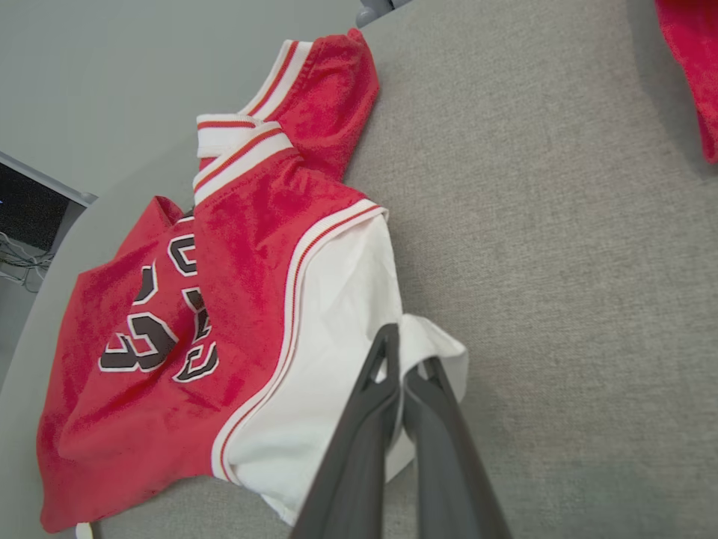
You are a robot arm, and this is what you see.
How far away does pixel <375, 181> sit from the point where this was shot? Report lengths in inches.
8.7
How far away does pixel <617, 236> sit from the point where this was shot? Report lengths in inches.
5.2
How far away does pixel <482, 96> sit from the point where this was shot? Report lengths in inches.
8.0
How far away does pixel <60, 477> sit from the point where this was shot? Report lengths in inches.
11.7
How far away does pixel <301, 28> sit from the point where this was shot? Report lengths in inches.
25.6
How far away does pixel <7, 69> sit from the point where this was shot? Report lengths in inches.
29.6
